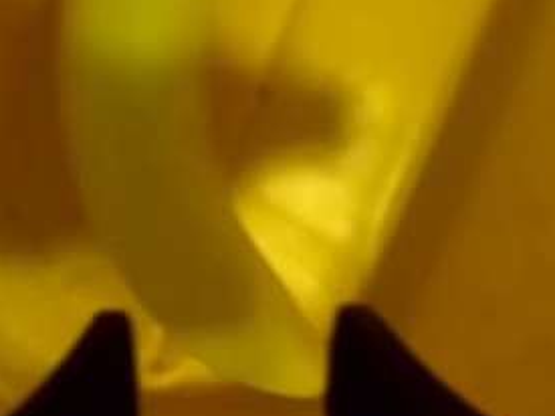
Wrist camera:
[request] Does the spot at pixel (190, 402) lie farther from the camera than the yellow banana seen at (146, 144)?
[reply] yes
